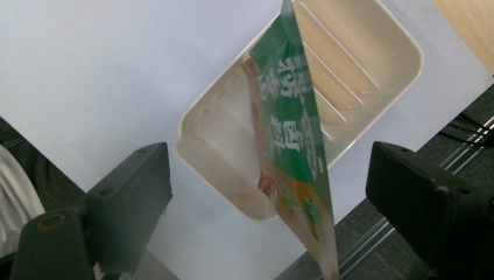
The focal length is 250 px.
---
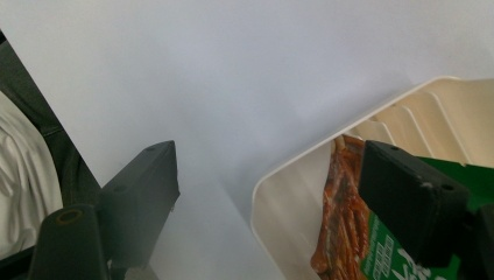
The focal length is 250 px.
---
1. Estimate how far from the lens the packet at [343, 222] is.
22.9 cm.
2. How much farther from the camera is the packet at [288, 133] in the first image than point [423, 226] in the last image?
9.4 cm.
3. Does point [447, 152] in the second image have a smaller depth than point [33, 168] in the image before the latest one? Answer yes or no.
Yes.
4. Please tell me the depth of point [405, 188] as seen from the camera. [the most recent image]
7.6 cm.
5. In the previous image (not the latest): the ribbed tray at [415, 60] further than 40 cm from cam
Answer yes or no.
No.
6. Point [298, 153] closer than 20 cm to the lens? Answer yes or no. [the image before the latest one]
Yes.
